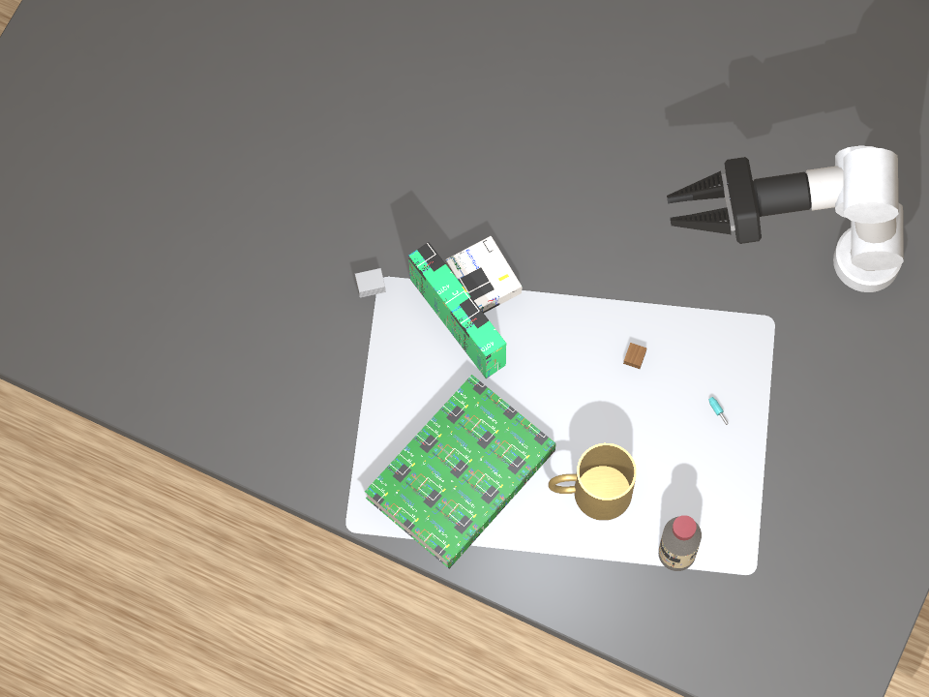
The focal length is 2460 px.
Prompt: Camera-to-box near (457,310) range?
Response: 329 centimeters.

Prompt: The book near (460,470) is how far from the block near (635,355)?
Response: 29 centimeters.

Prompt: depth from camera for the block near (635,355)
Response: 335 centimeters.

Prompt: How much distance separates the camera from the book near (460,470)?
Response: 328 centimeters.

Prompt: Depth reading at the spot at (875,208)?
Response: 314 centimeters.

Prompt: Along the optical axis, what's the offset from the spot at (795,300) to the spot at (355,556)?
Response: 62 centimeters.

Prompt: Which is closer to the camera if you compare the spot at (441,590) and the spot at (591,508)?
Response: The spot at (591,508).

